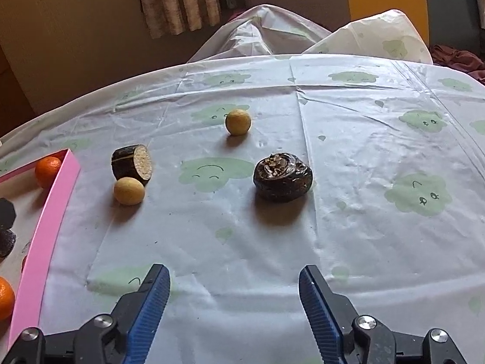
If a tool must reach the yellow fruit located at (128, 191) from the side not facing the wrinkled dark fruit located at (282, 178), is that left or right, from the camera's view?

Left

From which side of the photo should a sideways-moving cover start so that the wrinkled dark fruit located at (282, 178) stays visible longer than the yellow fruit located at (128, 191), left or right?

Left

